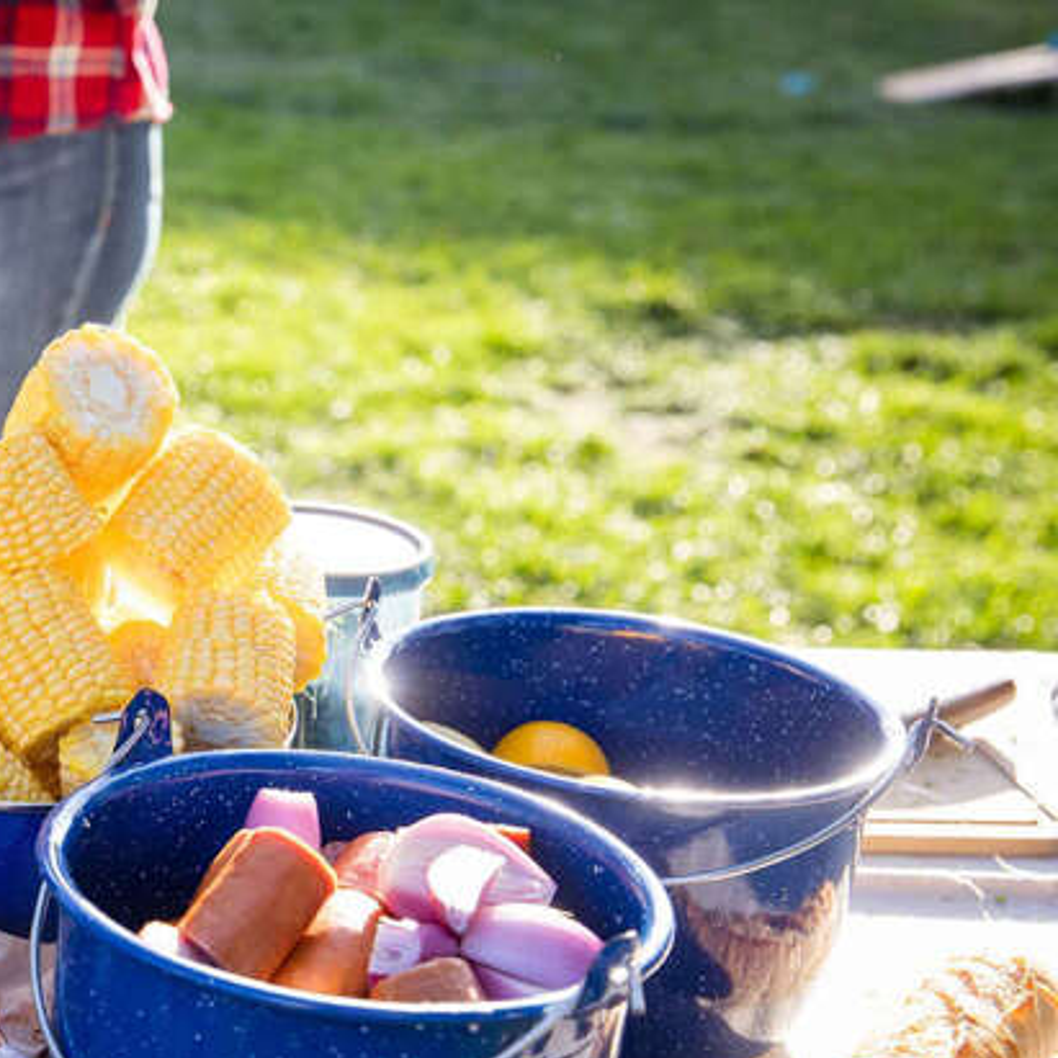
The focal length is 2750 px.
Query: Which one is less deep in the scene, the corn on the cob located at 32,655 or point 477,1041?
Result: Point 477,1041.
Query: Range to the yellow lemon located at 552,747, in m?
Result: 1.28m.
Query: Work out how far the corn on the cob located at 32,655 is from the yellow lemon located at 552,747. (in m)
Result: 0.25m.
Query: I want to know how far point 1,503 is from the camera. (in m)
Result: 1.23m.
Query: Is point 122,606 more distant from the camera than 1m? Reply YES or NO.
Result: YES.
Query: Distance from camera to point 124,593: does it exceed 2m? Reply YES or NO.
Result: NO.
